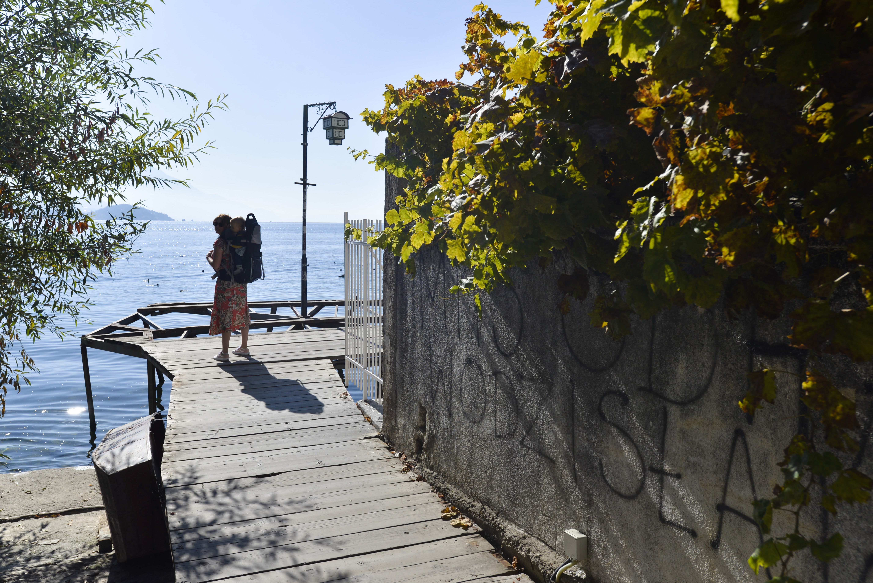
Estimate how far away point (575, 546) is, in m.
3.31
